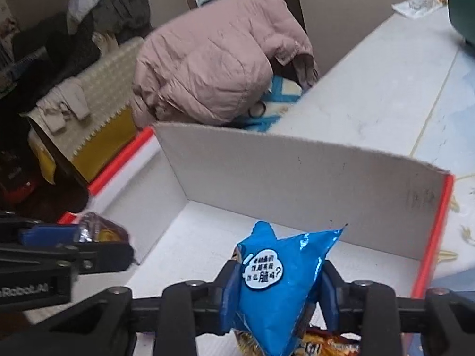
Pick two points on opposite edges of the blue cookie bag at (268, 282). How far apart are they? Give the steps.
Physical size ≈ 2.9 cm
Edge pixels: (240, 271), (315, 300)
Apparent size = √((315 - 240)² + (300 - 271)²) = 80 px
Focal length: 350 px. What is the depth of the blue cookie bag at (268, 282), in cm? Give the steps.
Distance = focal length × physical size / apparent size = 350 × 2.9 / 80 = 12.7 cm
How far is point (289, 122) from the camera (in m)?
0.466
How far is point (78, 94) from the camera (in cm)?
138.7
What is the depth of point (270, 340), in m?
0.110
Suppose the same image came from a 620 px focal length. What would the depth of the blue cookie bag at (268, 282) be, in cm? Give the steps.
Distance = focal length × physical size / apparent size = 620 × 2.9 / 80 = 22.5 cm
